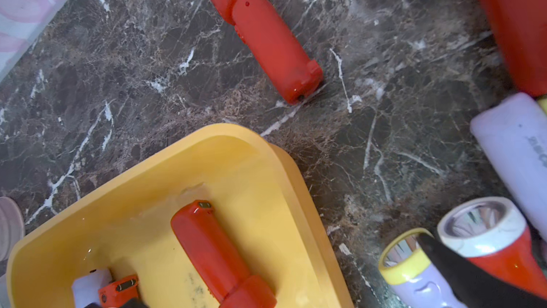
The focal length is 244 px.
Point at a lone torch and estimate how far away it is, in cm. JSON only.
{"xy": [264, 26], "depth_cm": 19.5}
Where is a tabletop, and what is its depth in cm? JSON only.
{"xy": [354, 109], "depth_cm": 21.3}
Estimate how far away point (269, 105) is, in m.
0.23
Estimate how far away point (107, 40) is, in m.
0.27
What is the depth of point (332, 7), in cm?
22.4
